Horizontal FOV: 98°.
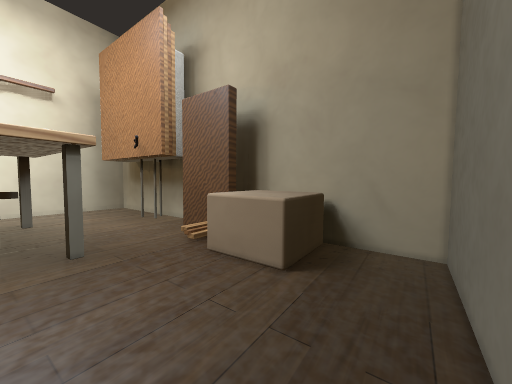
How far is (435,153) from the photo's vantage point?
1268 millimetres

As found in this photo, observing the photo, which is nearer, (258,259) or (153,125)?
(258,259)

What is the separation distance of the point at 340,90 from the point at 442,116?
0.619 m

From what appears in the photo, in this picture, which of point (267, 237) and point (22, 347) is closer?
point (22, 347)

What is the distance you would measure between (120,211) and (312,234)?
284.2cm

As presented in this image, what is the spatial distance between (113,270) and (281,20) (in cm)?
211.8

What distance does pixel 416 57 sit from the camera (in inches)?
51.17

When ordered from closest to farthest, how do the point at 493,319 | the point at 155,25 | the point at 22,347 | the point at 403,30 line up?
the point at 493,319, the point at 22,347, the point at 403,30, the point at 155,25

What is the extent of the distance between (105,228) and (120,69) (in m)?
1.785

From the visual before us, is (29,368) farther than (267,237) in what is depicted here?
No

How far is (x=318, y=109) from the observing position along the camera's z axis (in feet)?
5.405

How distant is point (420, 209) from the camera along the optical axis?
1.319m

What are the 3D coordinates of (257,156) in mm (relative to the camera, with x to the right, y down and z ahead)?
(13, -317, 1983)

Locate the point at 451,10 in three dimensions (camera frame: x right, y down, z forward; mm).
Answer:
(1059, -983, 1204)

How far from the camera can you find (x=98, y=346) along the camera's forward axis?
0.624 metres

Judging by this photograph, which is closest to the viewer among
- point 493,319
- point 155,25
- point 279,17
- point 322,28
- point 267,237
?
point 493,319

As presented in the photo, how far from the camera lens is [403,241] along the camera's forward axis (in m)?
1.375

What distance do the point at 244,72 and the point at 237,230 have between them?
1504mm

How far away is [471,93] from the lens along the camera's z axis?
2.890ft

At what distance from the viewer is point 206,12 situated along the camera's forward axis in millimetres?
2275

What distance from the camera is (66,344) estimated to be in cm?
63.1

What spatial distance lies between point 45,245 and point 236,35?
2.289m

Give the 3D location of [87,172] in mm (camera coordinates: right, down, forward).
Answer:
(-2351, -272, 3100)
